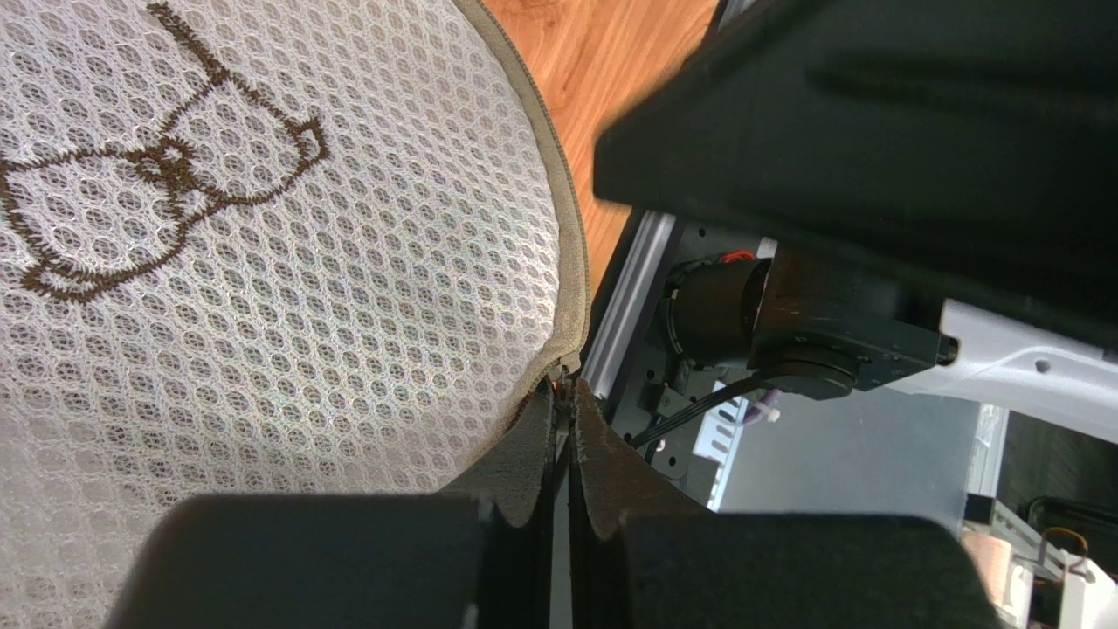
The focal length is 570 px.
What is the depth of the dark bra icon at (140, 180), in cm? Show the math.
Actual size ≈ 5.5 cm
Opposite edges: (34, 290), (242, 77)
Size in pixels = sqrt((242 - 34)^2 + (290 - 77)^2) = 298 px
Distance from the camera = focal length * actual size / size in pixels = 570 * 5.5 / 298 = 10.5 cm
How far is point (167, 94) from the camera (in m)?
0.11
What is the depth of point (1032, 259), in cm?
7.3
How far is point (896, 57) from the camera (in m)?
0.07
